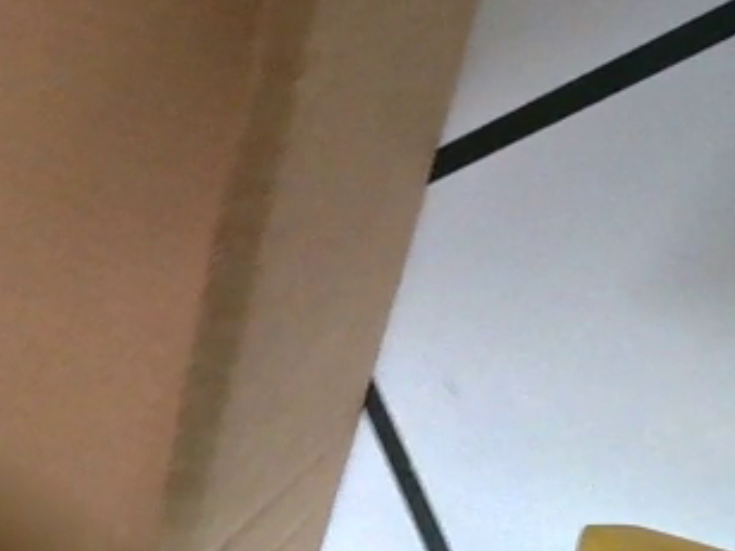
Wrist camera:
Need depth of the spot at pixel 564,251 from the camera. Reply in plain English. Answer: Depth: 13.1 centimetres.
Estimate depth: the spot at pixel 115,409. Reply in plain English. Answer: It's 17.1 centimetres away.
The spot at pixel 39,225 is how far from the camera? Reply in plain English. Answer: 17.1 centimetres, roughly.
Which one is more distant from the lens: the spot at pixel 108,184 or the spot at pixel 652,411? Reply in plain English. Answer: It's the spot at pixel 108,184.
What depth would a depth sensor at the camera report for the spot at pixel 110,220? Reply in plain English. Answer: 16.4 centimetres or so.
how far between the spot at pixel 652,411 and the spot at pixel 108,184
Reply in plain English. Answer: Roughly 9.5 centimetres.
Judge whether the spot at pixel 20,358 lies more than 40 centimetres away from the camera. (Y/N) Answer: N
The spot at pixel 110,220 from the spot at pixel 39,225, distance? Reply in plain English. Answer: Just about 1.8 centimetres.
